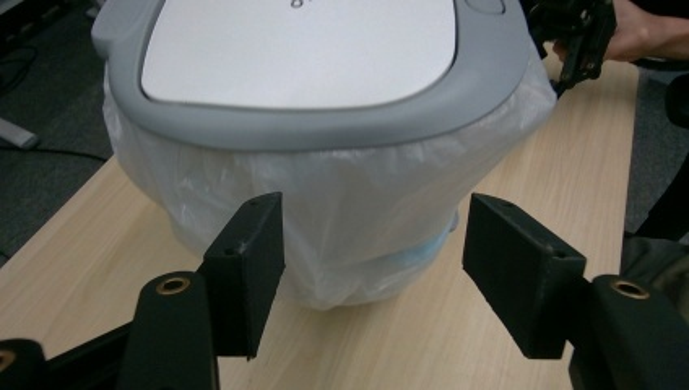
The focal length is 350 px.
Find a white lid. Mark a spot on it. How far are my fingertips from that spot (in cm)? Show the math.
Where the fingertips would meet: pixel (374, 218), depth ≈ 11.4 cm
White lid: pixel (288, 54), depth ≈ 15.9 cm
Ahead = object depth - fingertip depth = 15.9 - 11.4 = 4.5 cm
Right of the fingertips ≈ -3.5 cm
Down from the fingertips ≈ -7.1 cm
Straight-line distance = sqrt(ahead^2 + right^2 + down^2) = sqrt(4.5^2 + (-3.5)^2 + (-7.1)^2) = 9.1 cm
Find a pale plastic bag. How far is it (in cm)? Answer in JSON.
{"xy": [371, 199], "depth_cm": 16.1}
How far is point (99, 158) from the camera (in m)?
1.31
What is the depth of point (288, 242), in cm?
17.2
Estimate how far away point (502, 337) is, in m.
0.33
